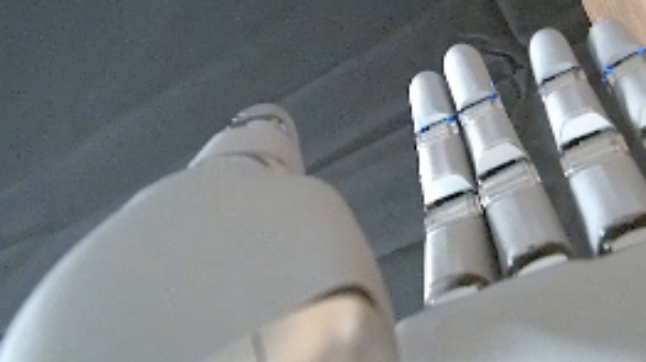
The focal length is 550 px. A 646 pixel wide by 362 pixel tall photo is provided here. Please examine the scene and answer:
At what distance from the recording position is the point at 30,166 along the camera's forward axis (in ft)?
2.510

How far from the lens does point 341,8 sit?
0.616 m

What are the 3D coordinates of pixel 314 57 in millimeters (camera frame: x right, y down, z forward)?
(-6, -127, 619)

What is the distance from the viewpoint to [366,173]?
569mm

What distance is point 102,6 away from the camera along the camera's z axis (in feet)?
2.525

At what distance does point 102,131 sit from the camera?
72.8cm

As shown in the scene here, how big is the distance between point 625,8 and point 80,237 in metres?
0.622

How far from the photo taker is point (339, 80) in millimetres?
601

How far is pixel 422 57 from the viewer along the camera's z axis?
1.845 ft

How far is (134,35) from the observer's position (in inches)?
29.02

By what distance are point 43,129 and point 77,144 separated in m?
0.060

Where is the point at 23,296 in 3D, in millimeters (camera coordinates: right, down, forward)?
(-323, 115, 728)

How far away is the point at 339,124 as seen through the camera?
1.944ft

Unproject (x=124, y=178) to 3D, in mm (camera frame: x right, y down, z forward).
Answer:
(-216, -6, 701)
